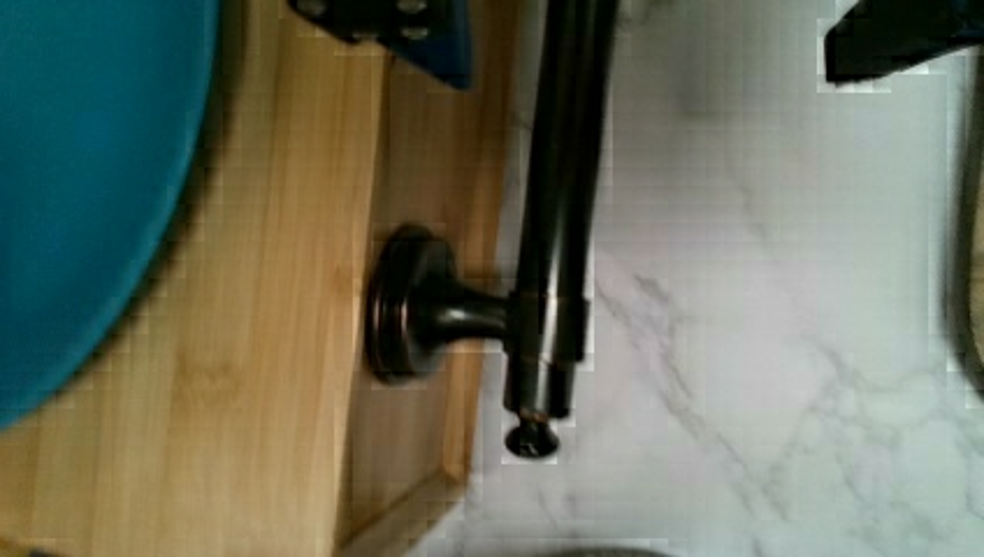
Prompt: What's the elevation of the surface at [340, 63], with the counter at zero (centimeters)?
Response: 13.2 cm

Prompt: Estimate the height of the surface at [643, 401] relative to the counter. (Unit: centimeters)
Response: 0.0 cm

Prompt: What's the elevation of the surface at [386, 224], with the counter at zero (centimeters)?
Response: 10.4 cm

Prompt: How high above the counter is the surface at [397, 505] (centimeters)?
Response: 6.8 cm

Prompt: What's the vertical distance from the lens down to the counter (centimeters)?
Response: 29.5 cm

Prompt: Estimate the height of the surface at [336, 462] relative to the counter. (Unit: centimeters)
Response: 13.1 cm

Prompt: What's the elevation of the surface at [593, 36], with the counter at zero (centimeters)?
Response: 8.8 cm

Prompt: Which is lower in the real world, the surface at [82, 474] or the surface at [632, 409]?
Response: the surface at [632, 409]

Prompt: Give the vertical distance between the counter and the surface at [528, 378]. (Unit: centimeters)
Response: 9.2 cm

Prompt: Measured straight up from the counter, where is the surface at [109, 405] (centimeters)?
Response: 13.1 cm

